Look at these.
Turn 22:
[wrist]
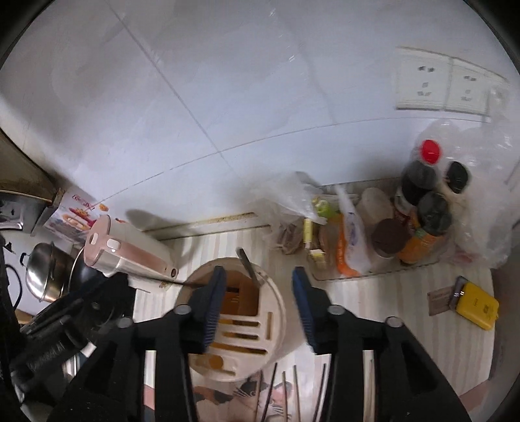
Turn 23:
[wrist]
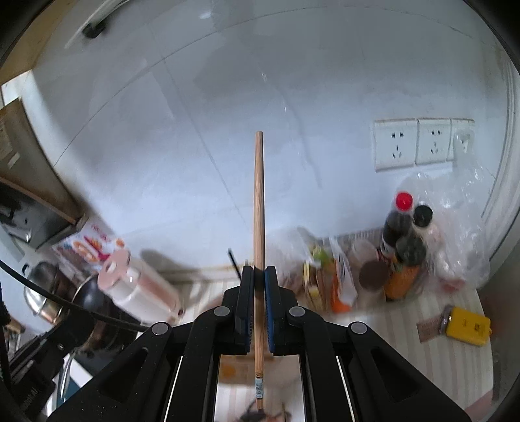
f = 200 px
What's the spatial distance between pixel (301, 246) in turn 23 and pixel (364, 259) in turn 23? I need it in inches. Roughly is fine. 6 inches.
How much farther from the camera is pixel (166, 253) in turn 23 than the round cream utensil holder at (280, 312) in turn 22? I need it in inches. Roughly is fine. 10 inches.
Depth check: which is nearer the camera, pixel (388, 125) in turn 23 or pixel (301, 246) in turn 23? Pixel (388, 125) in turn 23.
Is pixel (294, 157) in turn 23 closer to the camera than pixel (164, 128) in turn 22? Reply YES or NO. NO.
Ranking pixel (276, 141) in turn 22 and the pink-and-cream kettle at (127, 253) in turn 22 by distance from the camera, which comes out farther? The pink-and-cream kettle at (127, 253) in turn 22.
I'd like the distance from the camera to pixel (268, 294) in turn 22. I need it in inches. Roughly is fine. 8 inches.
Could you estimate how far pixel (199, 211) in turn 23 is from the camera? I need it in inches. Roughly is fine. 14 inches.
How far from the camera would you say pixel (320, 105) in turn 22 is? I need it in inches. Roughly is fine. 8 inches.
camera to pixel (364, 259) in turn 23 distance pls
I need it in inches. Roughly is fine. 14 inches.
